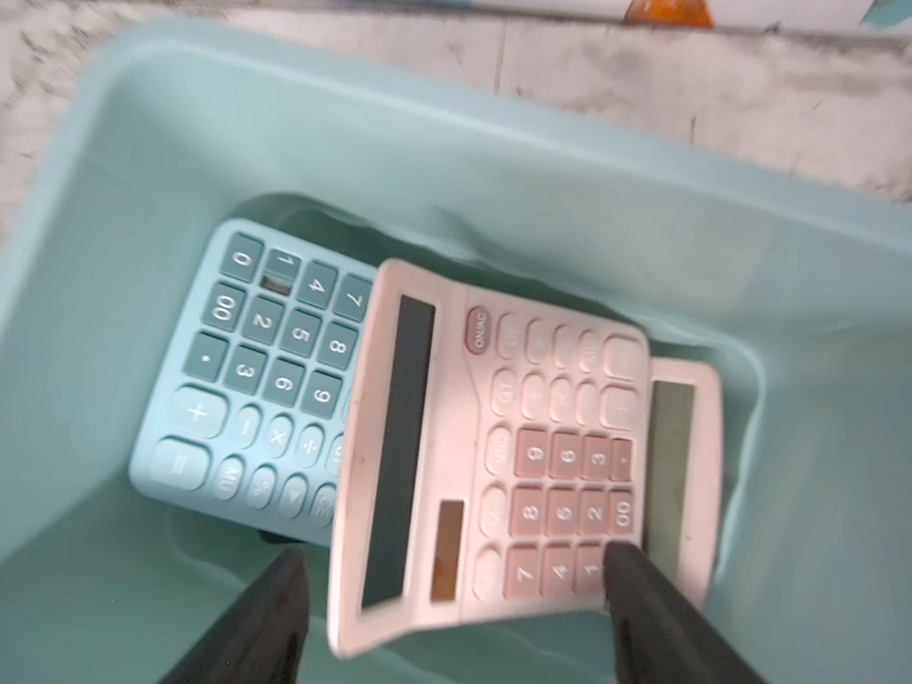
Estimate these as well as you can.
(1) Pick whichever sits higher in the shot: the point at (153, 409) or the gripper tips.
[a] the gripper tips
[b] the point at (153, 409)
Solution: [b] the point at (153, 409)
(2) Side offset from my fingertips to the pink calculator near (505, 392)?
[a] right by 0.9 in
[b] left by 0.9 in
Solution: [a] right by 0.9 in
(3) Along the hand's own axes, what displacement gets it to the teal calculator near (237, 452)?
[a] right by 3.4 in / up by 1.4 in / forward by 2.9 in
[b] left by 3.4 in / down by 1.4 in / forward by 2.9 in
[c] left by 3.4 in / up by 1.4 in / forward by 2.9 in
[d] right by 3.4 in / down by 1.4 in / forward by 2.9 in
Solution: [b] left by 3.4 in / down by 1.4 in / forward by 2.9 in
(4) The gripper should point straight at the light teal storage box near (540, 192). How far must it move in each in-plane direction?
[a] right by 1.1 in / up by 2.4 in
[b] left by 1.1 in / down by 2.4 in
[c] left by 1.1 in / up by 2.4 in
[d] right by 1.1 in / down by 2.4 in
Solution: [a] right by 1.1 in / up by 2.4 in
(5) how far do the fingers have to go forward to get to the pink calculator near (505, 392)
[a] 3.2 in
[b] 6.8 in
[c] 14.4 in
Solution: [a] 3.2 in
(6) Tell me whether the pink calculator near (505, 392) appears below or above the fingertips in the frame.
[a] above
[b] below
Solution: [a] above
